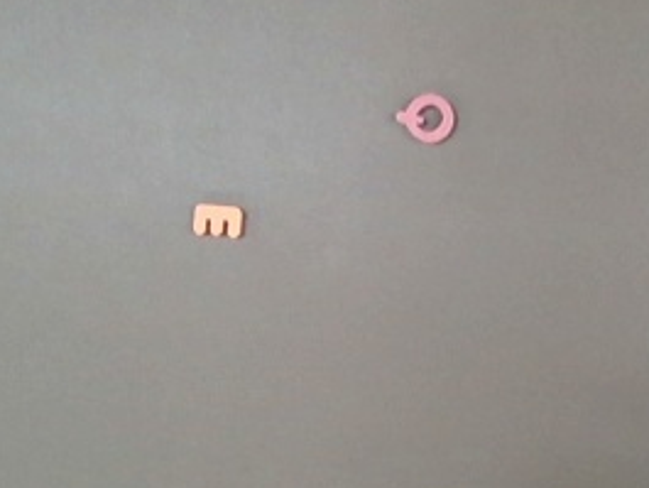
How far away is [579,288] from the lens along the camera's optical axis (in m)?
0.634

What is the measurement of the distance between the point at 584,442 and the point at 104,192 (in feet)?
1.216

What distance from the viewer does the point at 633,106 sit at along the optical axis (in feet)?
2.058

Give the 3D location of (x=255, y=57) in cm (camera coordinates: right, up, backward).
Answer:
(-4.5, 12.8, -66.3)

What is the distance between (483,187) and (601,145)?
0.086m

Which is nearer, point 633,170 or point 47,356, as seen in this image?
point 633,170

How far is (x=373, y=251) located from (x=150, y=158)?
16.6cm

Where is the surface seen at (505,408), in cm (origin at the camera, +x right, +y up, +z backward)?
(12.4, -11.2, -64.2)

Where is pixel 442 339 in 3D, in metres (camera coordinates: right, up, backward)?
(0.081, -0.065, -0.647)

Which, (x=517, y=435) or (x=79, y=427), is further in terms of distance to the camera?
(x=79, y=427)

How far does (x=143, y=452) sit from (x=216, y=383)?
0.069 metres

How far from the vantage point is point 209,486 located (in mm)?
670

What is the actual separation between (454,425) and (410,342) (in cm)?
6.4

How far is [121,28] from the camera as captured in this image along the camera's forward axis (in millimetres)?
676

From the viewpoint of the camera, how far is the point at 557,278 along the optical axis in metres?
0.636

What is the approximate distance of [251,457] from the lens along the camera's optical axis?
2.186ft

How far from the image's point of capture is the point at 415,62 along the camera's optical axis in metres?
0.648

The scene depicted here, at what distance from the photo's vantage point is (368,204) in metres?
0.653

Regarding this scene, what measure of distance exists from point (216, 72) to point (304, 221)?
0.392 ft

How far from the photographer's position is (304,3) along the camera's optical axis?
0.658 meters
